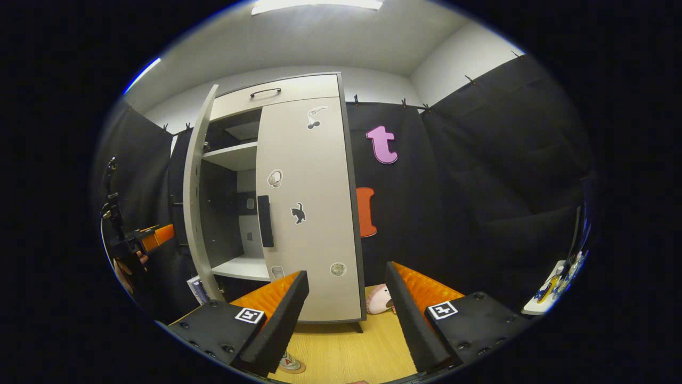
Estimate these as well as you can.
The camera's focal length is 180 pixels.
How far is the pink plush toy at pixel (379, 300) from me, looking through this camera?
I'd estimate 0.732 m.
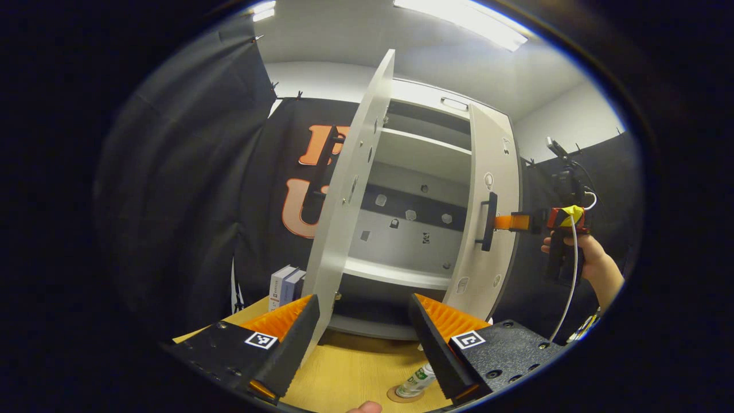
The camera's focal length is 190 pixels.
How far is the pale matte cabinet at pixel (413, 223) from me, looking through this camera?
I'd estimate 0.712 m.
